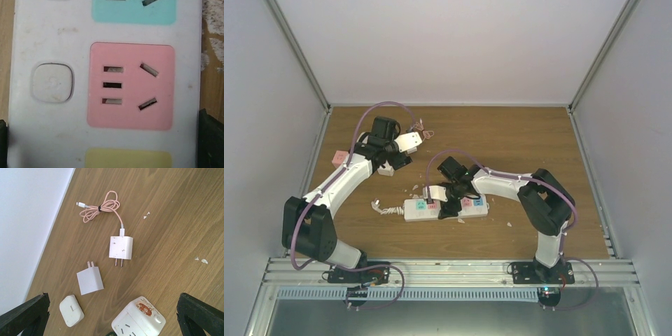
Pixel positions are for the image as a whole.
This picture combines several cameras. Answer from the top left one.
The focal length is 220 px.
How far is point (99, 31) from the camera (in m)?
0.087
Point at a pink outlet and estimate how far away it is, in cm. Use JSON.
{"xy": [131, 86], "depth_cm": 8.6}
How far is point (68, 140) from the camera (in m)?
0.085
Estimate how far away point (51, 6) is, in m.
0.088
